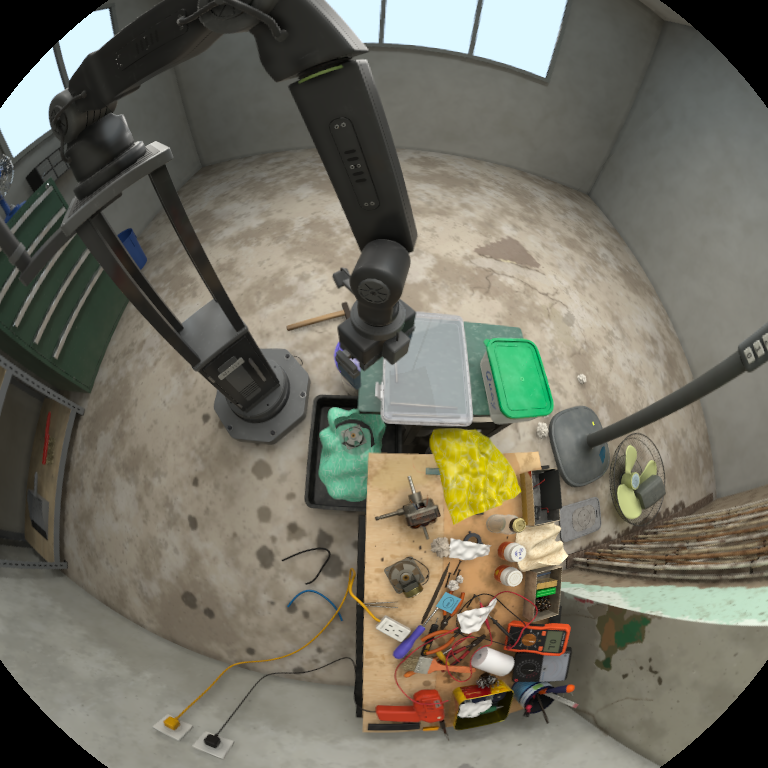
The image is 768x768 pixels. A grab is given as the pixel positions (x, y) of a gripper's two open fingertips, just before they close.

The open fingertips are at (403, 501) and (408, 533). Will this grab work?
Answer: Yes

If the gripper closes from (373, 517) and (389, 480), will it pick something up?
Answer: No

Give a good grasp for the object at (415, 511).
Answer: [[402, 504], [420, 530]]

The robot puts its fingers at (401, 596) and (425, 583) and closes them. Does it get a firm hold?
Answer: Yes

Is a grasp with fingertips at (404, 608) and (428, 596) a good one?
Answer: No

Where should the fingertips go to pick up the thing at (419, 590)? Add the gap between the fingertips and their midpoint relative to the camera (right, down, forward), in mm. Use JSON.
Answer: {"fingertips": [[399, 595], [425, 581]], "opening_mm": 63, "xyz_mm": [60, 431, 492]}

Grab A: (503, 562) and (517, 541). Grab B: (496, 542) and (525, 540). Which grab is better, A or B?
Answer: A

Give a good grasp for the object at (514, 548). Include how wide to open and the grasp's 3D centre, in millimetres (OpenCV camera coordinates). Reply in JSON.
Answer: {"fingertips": [[506, 564], [515, 539]], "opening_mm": 64, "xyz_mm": [290, 383, 528]}

